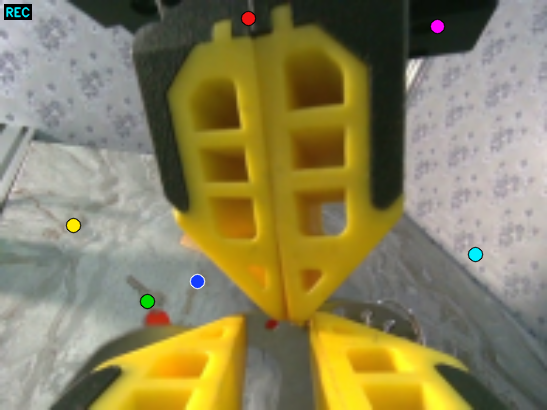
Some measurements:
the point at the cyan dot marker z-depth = 63 cm
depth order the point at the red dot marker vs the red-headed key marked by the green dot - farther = The red-headed key marked by the green dot
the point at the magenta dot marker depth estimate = 9 cm
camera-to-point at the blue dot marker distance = 40 cm
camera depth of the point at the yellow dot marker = 41 cm
